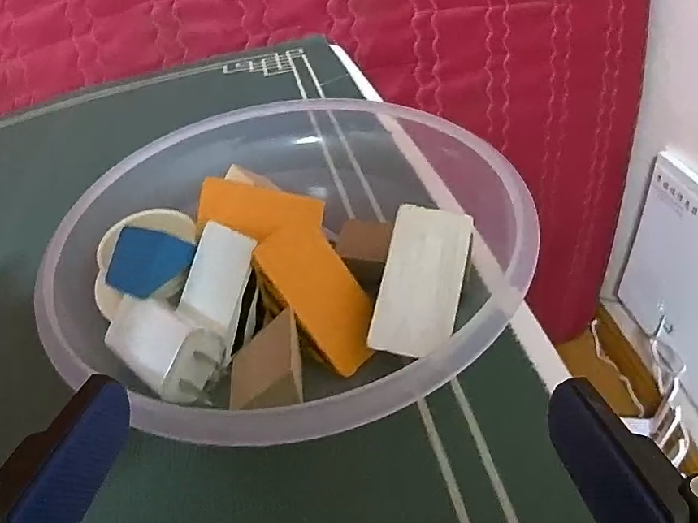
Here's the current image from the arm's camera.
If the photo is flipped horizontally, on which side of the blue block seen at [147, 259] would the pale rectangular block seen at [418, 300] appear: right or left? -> left
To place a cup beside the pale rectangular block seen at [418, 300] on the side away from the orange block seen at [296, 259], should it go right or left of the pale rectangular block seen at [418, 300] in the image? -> right
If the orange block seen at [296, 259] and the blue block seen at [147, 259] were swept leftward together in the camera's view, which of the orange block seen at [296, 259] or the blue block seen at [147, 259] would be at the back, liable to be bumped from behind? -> the orange block
